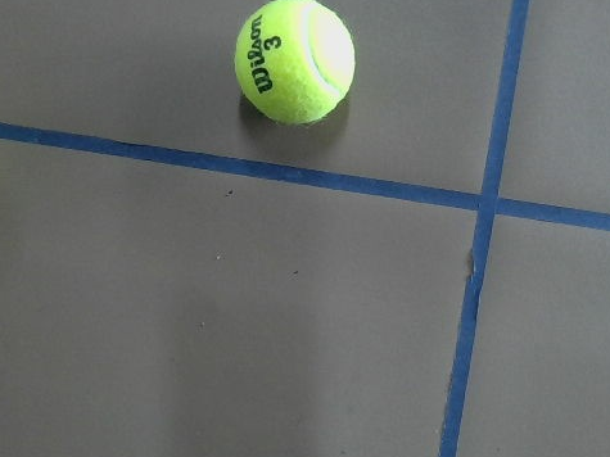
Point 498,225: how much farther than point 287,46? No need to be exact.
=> approx. 6 centimetres
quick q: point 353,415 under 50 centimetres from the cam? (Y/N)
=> Y
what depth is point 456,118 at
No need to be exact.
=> approx. 36 centimetres
